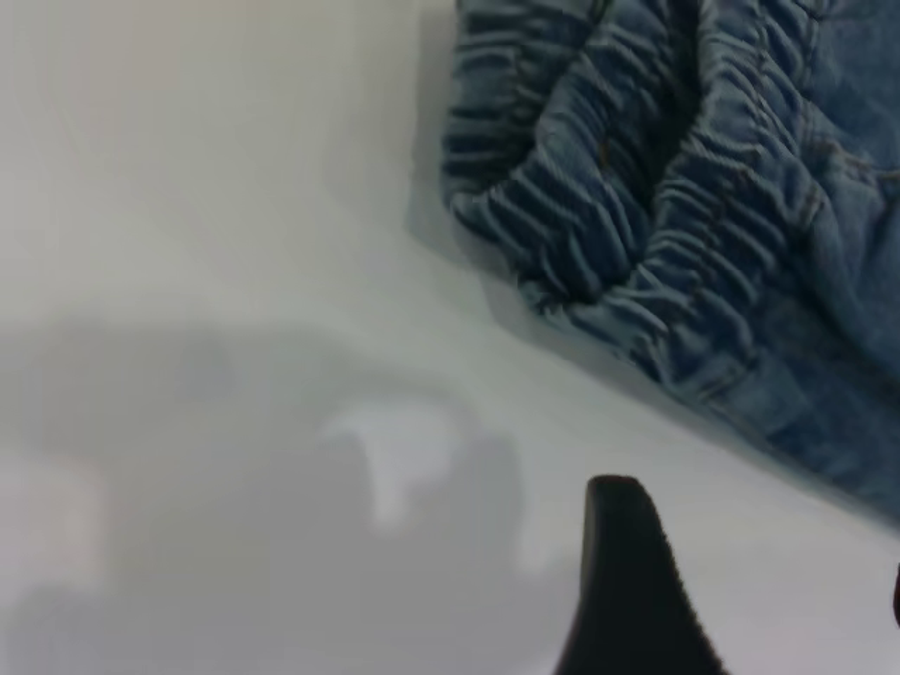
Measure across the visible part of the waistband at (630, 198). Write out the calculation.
True span: about 9.7 cm
Opposite edges: (445, 198), (820, 198)
Apparent span = 820 - 445 = 375 px
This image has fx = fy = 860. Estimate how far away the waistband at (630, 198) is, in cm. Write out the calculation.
Depth = focal length * true span / apparent span = 860 * 9.7 / 375 = 22.2 cm
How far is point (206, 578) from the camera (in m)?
0.213
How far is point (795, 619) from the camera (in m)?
0.259
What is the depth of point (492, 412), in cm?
23.8
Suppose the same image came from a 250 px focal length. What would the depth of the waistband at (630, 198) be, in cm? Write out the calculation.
Depth = focal length * true span / apparent span = 250 * 9.7 / 375 = 6.5 cm
